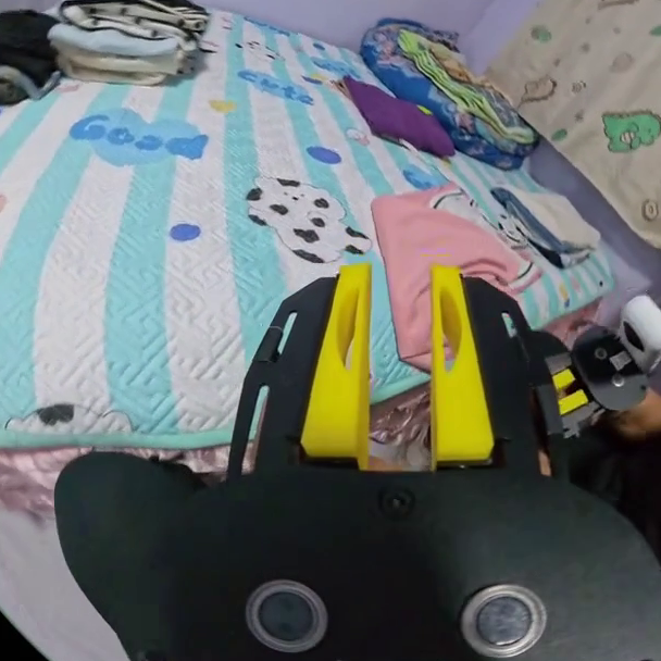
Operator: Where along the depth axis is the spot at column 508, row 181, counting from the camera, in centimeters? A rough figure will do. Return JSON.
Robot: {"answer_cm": 127}
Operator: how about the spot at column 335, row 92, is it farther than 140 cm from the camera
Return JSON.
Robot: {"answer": false}
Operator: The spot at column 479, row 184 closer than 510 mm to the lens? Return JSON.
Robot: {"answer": false}
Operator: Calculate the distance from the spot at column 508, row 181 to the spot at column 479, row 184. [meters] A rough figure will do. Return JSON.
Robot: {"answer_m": 0.38}
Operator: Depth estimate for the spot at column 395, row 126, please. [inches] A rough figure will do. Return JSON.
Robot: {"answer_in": 36}
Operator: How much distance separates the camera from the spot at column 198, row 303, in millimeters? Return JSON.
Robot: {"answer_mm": 401}
